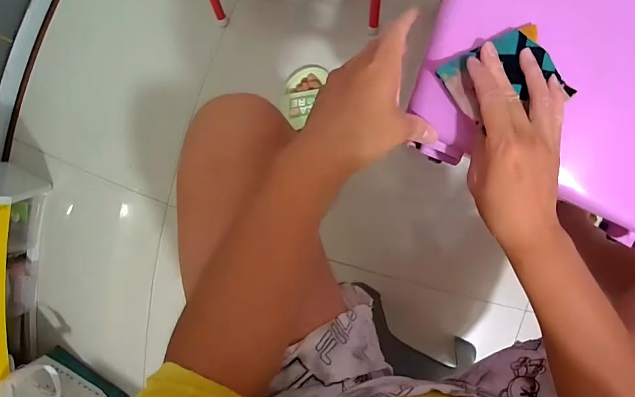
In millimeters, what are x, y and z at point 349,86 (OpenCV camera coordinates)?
(20, -78, 279)

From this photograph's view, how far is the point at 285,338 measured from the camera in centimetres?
30.1

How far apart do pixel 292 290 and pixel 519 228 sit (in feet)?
0.57

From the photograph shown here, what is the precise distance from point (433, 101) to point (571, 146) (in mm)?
125

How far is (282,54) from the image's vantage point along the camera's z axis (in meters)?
0.80

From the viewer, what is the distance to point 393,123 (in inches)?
11.07

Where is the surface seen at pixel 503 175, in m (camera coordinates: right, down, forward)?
(0.129, -0.016, 0.263)

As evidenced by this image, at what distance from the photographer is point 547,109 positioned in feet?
0.88

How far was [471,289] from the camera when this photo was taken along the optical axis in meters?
0.86

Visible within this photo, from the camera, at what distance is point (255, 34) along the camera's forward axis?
81.8 cm

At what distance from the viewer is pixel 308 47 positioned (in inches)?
31.50

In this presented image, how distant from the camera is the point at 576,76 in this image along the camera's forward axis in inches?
10.90

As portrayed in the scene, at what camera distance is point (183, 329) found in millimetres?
286

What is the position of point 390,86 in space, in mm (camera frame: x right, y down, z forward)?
(50, -80, 279)
